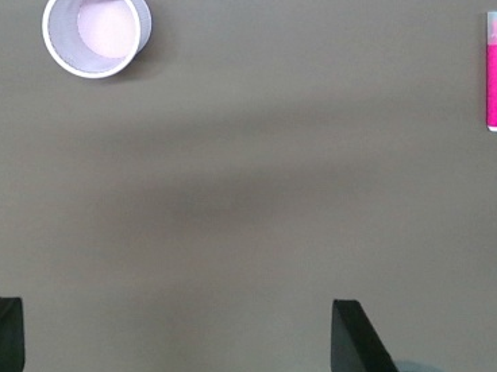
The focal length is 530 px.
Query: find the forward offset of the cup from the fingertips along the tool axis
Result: 408 mm from the fingertips.
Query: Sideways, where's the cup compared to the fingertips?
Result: Around 116 mm to the left.
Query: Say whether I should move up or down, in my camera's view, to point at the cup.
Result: Nudge it up.
